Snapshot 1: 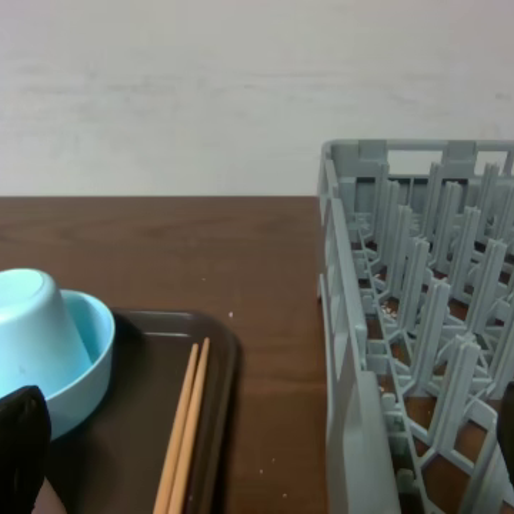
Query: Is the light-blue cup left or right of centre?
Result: Left.
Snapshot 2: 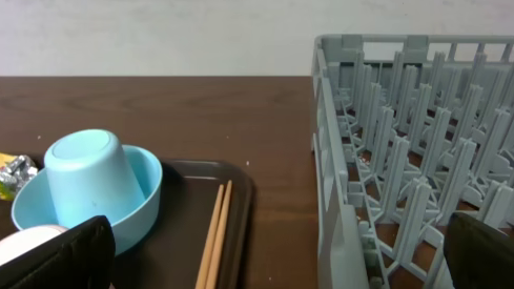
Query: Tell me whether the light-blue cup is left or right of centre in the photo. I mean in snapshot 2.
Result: Left.
